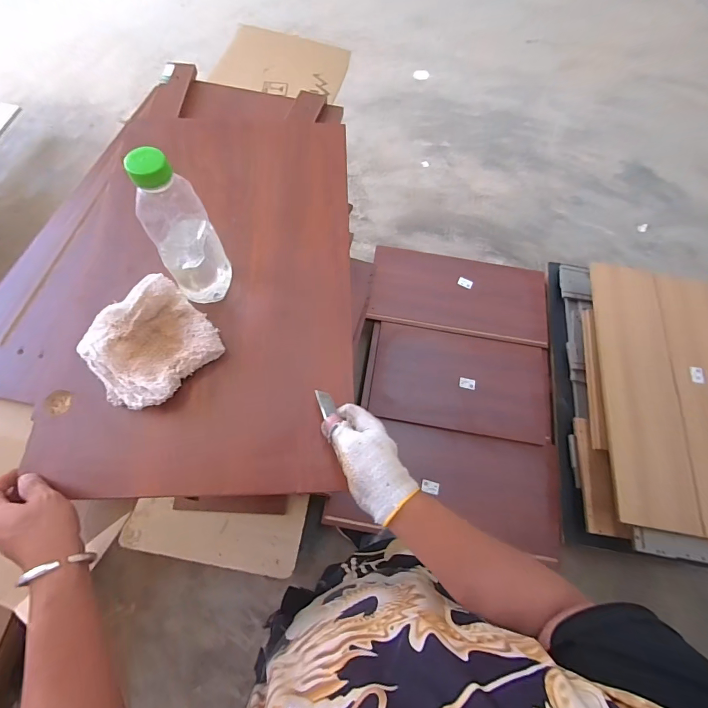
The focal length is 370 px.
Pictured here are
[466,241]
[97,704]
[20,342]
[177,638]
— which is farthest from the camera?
[466,241]

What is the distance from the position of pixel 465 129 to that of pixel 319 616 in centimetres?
246.2

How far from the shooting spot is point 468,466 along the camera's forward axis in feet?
4.361

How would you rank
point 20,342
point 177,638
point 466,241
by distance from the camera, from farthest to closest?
point 466,241 → point 177,638 → point 20,342

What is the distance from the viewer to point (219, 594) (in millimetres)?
1269

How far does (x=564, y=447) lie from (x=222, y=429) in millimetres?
1345

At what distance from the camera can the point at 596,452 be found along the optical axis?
4.221 ft

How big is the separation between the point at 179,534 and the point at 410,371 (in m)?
0.989

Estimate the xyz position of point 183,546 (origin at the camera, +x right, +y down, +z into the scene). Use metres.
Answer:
(-0.553, 0.627, 1.199)

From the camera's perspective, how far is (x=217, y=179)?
646mm

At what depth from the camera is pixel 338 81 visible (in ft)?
2.792

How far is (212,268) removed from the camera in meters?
0.509

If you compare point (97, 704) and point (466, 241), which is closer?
point (97, 704)

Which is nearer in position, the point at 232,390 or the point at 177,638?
the point at 232,390

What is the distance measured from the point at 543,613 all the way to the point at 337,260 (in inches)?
20.43

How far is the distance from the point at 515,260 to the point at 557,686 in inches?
70.91

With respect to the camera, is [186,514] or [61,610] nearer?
[61,610]

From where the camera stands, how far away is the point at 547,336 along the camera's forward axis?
154.6 cm

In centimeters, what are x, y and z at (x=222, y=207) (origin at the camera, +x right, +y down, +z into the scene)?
(-22.2, -24.7, 62.4)

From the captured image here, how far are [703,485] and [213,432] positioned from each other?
4.999 feet

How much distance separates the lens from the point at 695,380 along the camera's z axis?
1.333 meters

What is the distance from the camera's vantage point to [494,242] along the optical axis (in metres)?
1.925

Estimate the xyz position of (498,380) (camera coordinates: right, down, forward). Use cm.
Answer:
(56.6, 10.3, 144.9)
